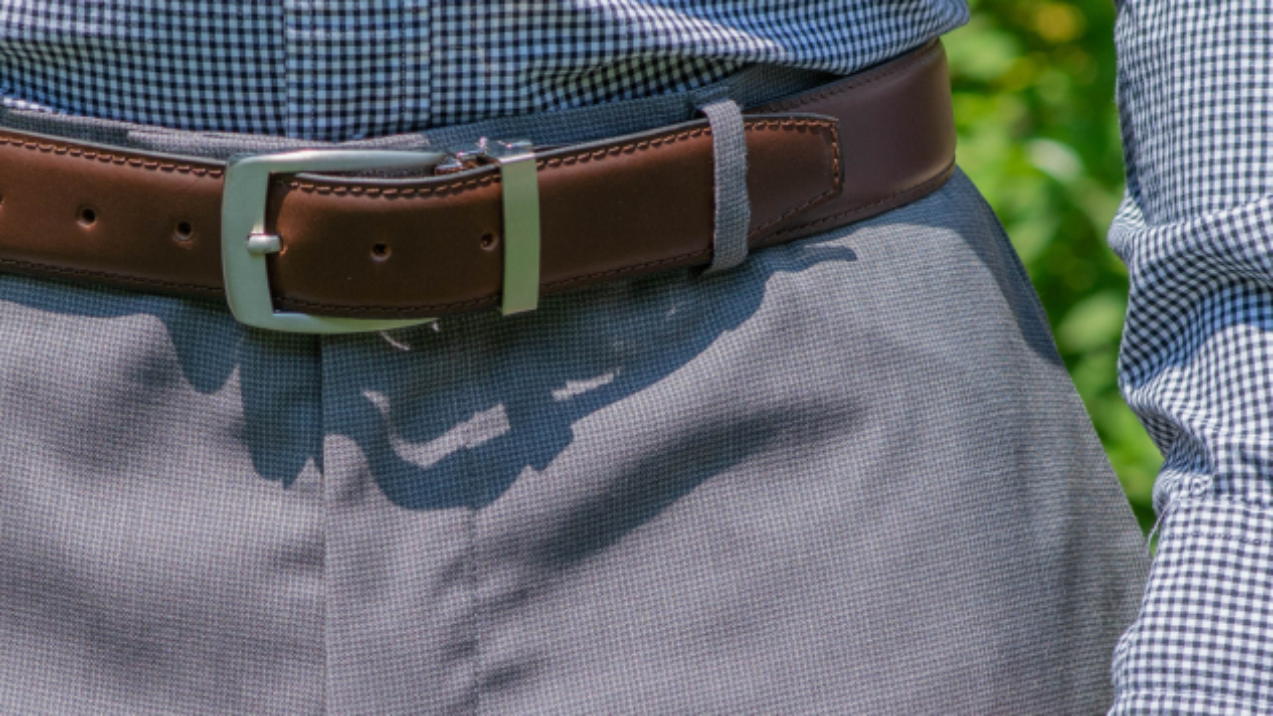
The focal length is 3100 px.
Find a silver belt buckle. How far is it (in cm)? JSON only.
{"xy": [362, 161], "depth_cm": 82.7}
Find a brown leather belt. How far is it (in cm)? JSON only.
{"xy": [328, 204], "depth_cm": 82.4}
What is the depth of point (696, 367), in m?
0.856
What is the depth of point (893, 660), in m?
0.854
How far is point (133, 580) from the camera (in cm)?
83.2
